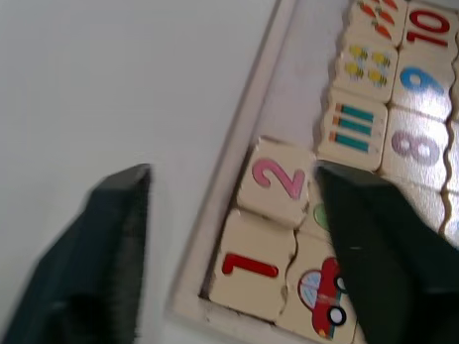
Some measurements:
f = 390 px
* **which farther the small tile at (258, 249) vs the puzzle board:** the puzzle board
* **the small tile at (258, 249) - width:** 2.5 centimetres
